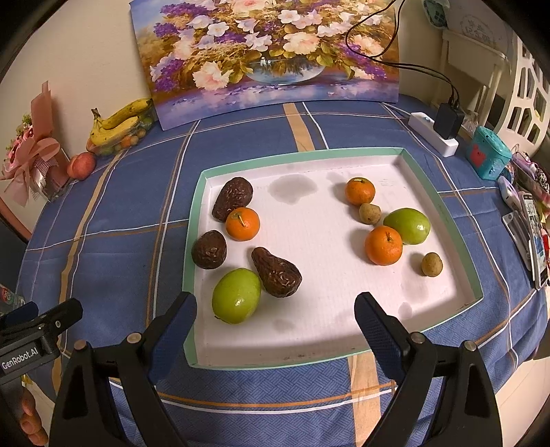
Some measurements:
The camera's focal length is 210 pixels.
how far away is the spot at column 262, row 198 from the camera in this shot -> 259 mm
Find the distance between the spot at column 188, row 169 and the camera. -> 312 mm
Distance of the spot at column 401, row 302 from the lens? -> 174 mm
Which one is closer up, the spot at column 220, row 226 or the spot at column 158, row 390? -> the spot at column 158, row 390
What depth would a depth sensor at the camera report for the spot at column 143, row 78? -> 357 mm
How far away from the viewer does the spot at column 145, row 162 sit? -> 351 mm
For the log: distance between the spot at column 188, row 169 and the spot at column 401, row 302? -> 345 mm
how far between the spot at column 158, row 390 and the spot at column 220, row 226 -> 203 mm
